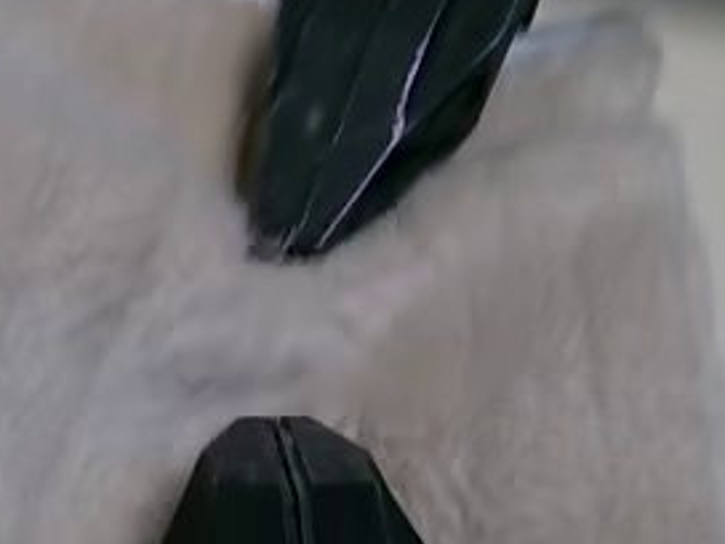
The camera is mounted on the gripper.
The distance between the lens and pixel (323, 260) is 0.162 m.
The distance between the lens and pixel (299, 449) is 0.140 m.
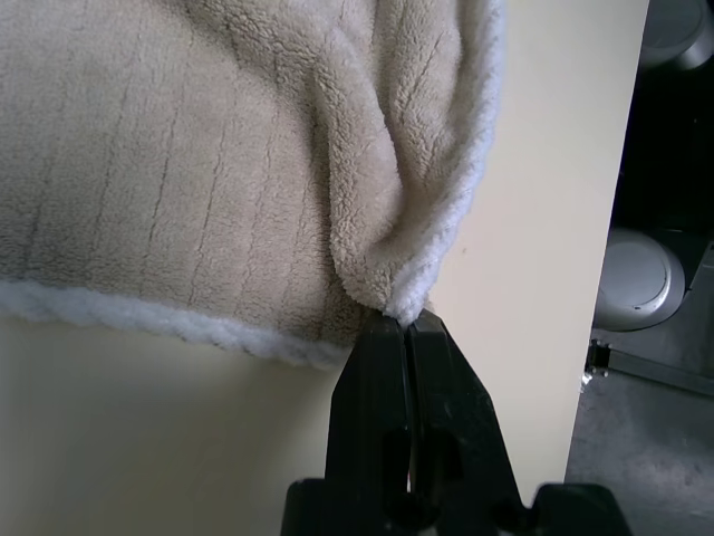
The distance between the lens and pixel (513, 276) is 0.174 m.
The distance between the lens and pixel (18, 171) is 0.113 m.
